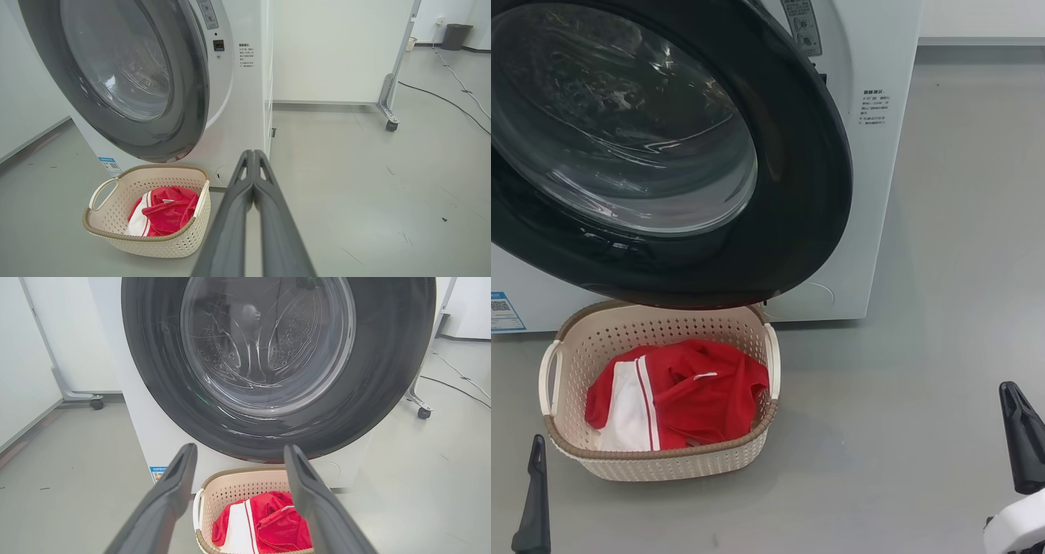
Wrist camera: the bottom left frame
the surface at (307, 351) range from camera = 44.7cm
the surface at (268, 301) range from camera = 41.0cm
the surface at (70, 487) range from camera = 67.5cm
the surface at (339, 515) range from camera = 6.5cm
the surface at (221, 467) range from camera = 56.9cm
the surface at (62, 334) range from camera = 94.8cm
